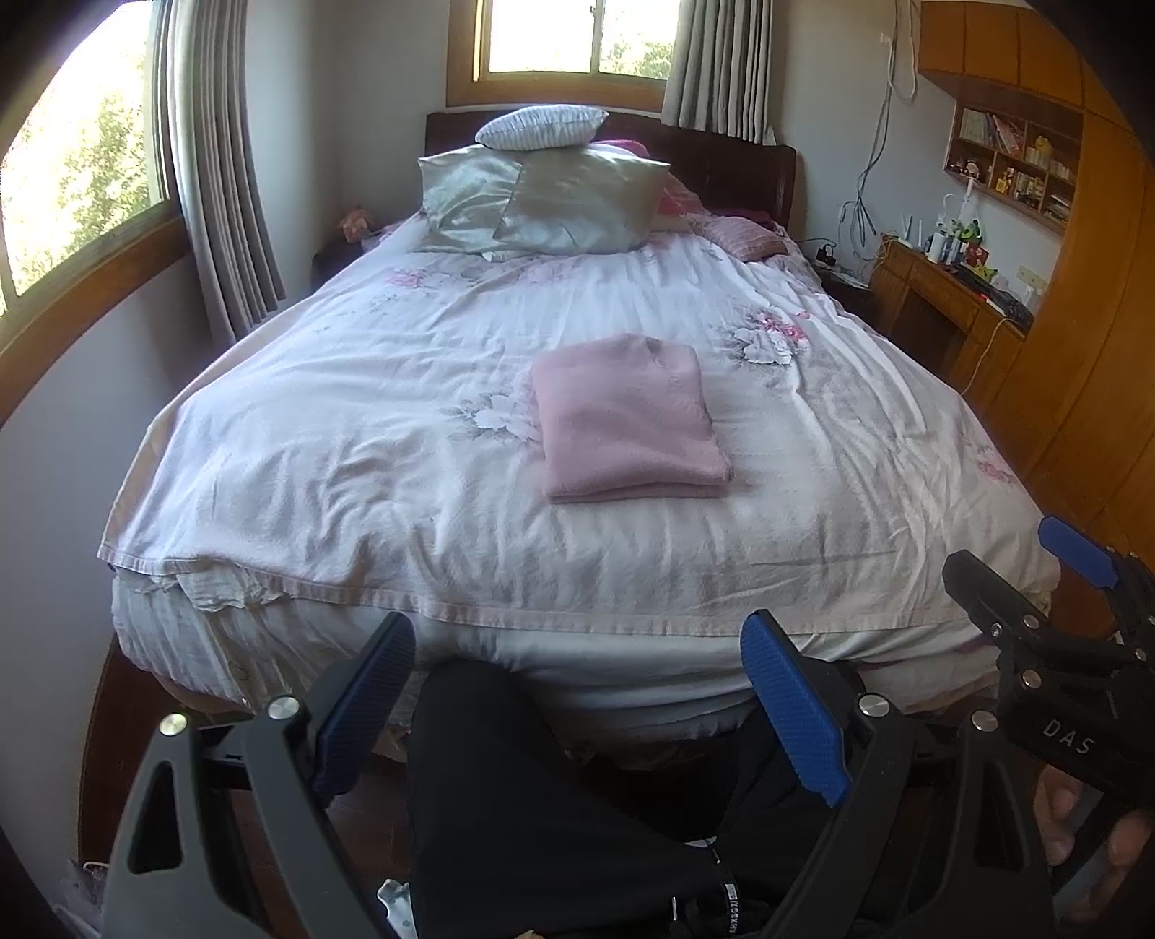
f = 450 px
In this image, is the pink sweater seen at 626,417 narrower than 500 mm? Yes.
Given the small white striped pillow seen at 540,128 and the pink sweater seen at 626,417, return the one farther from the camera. small white striped pillow
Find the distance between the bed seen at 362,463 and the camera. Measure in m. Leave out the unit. 0.496
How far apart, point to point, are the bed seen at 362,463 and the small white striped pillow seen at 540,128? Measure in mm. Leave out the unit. 1121
